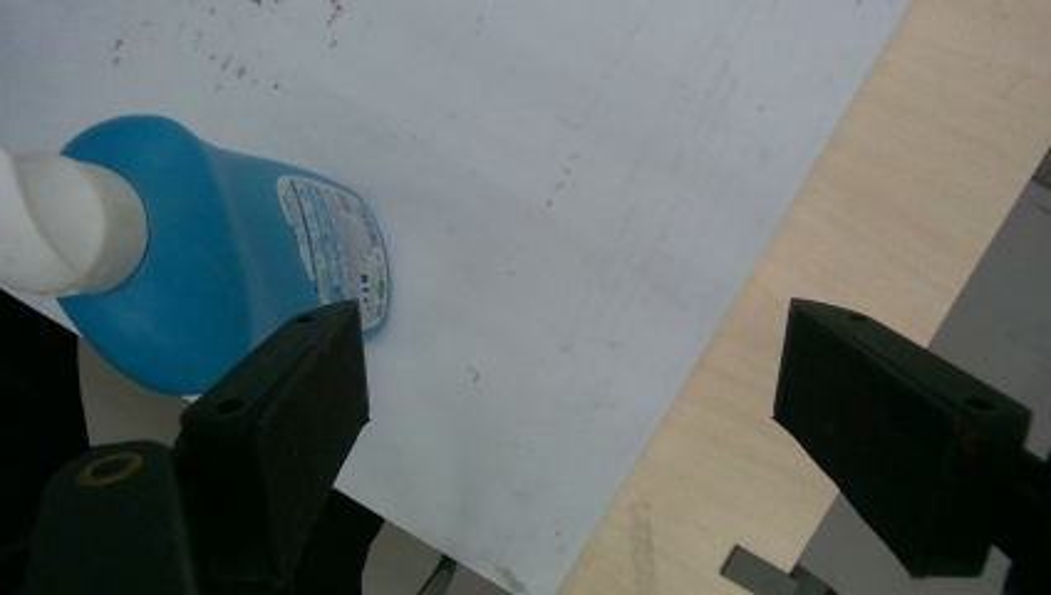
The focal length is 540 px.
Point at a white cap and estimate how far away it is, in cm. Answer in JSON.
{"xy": [75, 229], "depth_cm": 12.1}
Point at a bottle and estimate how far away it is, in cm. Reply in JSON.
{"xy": [187, 241], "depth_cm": 14.4}
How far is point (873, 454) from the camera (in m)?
0.077
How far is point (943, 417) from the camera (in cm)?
6.5
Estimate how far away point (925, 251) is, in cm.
31.5
